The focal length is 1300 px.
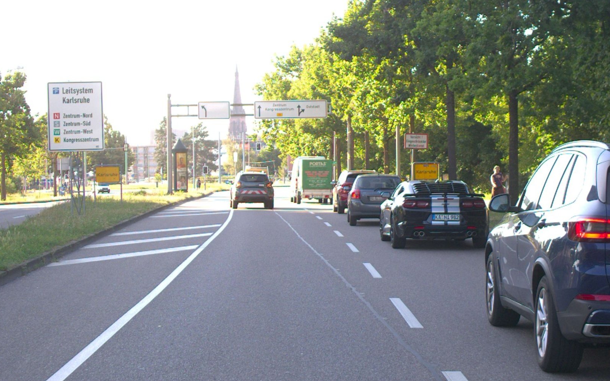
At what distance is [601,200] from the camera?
8.99 metres

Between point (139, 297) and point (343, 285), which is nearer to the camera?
point (139, 297)

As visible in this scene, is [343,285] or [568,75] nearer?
[343,285]

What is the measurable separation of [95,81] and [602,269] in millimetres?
30360

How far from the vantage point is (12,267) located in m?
17.5

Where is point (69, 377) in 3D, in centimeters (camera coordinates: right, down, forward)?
(-173, 137, 957)

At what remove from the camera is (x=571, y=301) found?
9.12 metres

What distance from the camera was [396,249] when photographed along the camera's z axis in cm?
2483

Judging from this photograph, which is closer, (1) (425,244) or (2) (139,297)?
(2) (139,297)

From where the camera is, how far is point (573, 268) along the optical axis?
349 inches

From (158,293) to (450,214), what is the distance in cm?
921

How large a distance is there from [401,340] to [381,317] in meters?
1.87

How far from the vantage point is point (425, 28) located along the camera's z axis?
42.8 m

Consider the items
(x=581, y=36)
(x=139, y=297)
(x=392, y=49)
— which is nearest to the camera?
(x=139, y=297)

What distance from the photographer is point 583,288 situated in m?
8.76

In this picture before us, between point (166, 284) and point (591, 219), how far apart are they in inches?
364

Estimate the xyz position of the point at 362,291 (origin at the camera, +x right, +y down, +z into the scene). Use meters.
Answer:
(0.72, 1.26, 16.32)

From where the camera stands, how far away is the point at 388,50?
44.5 meters

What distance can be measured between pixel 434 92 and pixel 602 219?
43394 millimetres

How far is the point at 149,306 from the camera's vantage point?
14508mm

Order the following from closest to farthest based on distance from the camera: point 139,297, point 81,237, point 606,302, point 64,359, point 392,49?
point 606,302 → point 64,359 → point 139,297 → point 81,237 → point 392,49

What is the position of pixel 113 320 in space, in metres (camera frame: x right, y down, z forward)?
(-1.93, 1.30, 13.12)

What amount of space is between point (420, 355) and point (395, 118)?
54.3m
